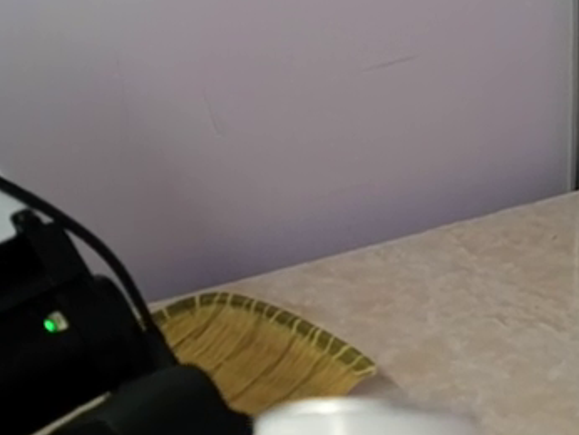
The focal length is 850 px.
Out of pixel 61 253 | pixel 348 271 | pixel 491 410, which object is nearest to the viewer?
pixel 61 253

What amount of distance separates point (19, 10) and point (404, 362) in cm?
45.5

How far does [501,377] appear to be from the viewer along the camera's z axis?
2.110 feet

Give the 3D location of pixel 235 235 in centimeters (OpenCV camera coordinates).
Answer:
(-5.6, 1.8, 88.8)

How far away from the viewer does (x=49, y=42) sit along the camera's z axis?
0.760 m

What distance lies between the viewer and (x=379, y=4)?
0.858m

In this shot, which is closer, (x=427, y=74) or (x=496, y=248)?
(x=496, y=248)

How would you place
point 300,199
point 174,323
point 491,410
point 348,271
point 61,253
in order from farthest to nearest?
point 300,199
point 348,271
point 174,323
point 491,410
point 61,253

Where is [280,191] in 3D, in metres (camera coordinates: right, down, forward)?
(-0.010, -0.027, 0.889)

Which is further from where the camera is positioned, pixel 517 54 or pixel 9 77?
pixel 517 54

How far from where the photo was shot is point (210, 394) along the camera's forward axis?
24.6cm

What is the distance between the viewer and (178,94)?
819 mm

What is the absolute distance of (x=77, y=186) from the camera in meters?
0.815

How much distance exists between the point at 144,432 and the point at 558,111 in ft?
2.803

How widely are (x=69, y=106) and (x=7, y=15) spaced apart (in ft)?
0.331

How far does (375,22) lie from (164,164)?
25.9cm

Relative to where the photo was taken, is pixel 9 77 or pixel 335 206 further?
pixel 335 206

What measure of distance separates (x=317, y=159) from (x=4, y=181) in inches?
23.45

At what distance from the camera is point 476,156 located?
3.160ft

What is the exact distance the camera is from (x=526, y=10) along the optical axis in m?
0.921

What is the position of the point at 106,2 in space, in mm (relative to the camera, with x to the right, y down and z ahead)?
(-168, -196, 766)

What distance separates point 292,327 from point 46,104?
311mm

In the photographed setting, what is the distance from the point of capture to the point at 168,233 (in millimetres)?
862
